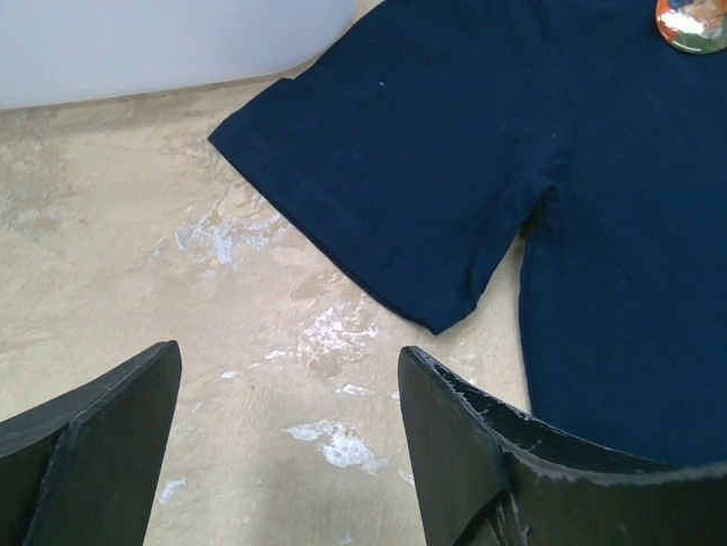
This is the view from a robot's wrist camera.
- How deep is the cloth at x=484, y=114 relative to the fingertips, in the gripper's pointing direction (cm)? Round it. Format: JSON
- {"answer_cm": 15}
- Where does the cloth sit laterally compared with the fingertips (cm)? Round it. Format: JSON Count right as positive.
- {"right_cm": 10}
